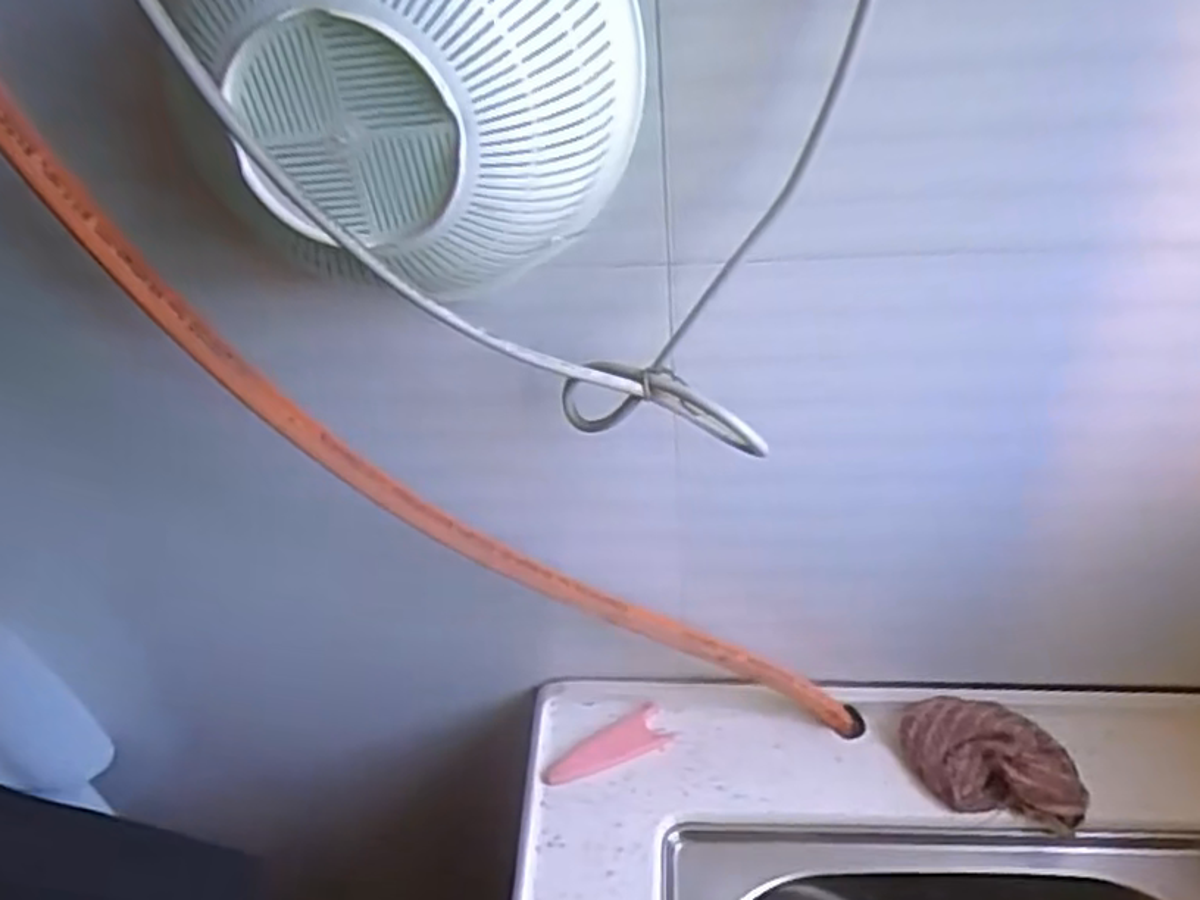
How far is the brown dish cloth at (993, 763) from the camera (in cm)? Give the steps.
Edge pixels: (898, 742), (1081, 777)
True span ≈ 12.8 cm
Span in the image = √((1081 - 898)² + (777 - 742)²) = 186 px
Focal length ≈ 920 px
Depth = focal length × true span / span in the image = 920 × 12.8 / 186 = 63.3 cm
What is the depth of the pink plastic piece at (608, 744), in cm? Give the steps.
Edge pixels: (543, 780), (655, 716)
True span ≈ 9.6 cm
Span in the image = √((655 - 543)² + (780 - 716)²) = 129 px
Depth = focal length × true span / span in the image = 920 × 9.6 / 129 = 68.5 cm
